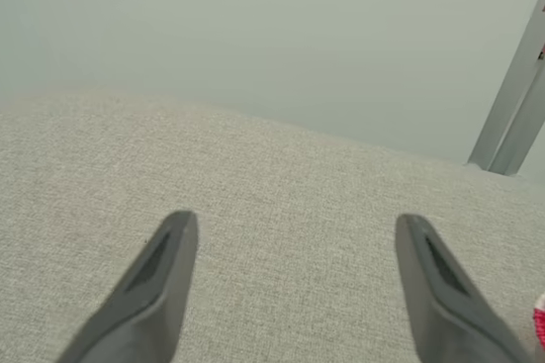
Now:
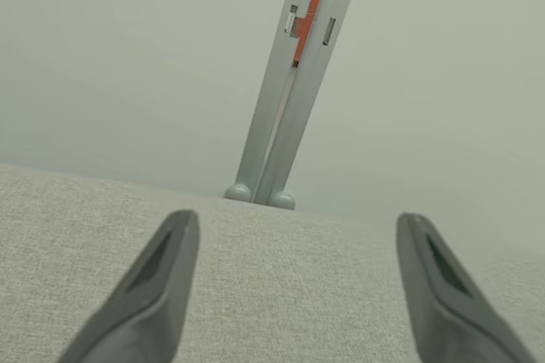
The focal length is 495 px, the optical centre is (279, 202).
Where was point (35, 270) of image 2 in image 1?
[368, 211]
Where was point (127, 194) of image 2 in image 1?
[412, 159]
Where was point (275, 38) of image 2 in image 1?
[532, 16]
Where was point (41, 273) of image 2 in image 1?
[374, 214]
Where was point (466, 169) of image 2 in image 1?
out of view
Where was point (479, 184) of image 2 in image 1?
out of view
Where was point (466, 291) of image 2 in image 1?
on the gripper
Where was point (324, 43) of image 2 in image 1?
out of view
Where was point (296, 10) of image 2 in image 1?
out of view
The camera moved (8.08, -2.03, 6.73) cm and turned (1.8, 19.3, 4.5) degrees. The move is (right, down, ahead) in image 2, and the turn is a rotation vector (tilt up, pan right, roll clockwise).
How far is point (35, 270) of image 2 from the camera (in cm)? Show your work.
In image 1: (368, 211)
Lens distortion: small
Corrected for the turn = (368, 211) rotated by (-1.8, -19.3, -4.5) degrees = (201, 226)
Shift in x = 201 - 35 = 166 px
Pixels from centre = 201 - 279 = -78 px
Depth = (focal length * move right - pixels from centre * move ahead) / shift = (495 * 8.08 - (-78) * 6.73) / 166 = (3999.6 - (-524.94)) / 166 = 4524.54 / 166 = 27.3 cm
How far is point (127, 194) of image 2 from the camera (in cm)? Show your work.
In image 1: (412, 159)
Lens distortion: small
Corrected for the turn = (412, 159) rotated by (-1.8, -19.3, -4.5) degrees = (239, 172)
Shift in x = 239 - 127 = 112 px
Pixels from centre = 239 - 279 = -40 px
Depth = (focal length * move right - pixels from centre * move ahead) / shift = (495 * 8.08 - (-40) * 6.73) / 112 = (3999.6 - (-269.2)) / 112 = 4268.8 / 112 = 38.1 cm
